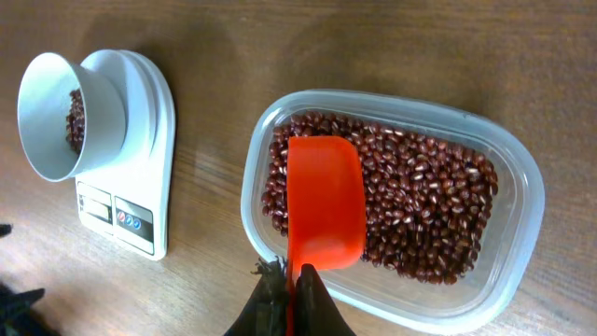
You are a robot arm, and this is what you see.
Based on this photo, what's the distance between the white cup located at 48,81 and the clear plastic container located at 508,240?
41.6cm
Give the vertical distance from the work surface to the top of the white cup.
8.5cm
